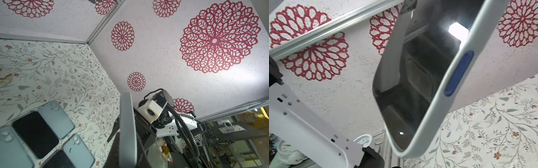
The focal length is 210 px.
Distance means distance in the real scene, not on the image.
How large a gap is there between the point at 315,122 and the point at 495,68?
571 millimetres

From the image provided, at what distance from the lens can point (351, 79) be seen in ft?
2.358

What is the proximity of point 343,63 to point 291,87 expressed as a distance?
0.186 metres

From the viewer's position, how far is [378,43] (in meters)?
0.667

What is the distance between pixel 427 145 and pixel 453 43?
0.045 m

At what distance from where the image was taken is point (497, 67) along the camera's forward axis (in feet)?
2.241

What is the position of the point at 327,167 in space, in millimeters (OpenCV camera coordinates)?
(-133, 144, 399)

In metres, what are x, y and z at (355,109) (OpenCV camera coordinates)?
(-0.163, 0.087, 0.767)

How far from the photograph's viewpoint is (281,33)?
66.6 centimetres

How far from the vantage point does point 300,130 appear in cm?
37.0

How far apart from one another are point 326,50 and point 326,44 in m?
0.018

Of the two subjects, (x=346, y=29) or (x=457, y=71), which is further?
(x=346, y=29)

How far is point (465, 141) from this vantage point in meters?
0.538

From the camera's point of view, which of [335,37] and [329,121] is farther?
[329,121]

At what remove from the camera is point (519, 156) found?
16.33 inches

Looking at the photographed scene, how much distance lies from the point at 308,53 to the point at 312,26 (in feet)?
0.259

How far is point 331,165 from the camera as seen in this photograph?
1.300ft

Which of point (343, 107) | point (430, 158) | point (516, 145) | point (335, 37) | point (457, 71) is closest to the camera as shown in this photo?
point (457, 71)

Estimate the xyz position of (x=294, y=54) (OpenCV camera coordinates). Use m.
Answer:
(-0.312, -0.079, 0.691)

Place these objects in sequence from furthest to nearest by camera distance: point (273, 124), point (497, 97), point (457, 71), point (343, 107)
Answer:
point (343, 107)
point (497, 97)
point (273, 124)
point (457, 71)

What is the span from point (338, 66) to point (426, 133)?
0.649 meters

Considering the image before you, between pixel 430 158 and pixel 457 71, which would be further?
pixel 430 158

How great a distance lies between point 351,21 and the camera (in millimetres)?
618
